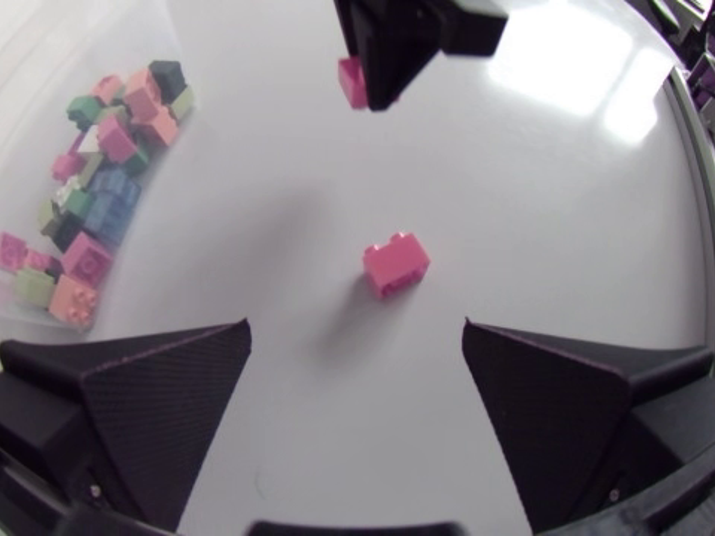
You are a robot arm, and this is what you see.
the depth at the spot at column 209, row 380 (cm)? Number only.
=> 7.9
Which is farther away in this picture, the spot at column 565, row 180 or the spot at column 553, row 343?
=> spot at column 565, row 180
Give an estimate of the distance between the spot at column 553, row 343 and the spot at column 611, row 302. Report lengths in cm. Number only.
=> 18.3
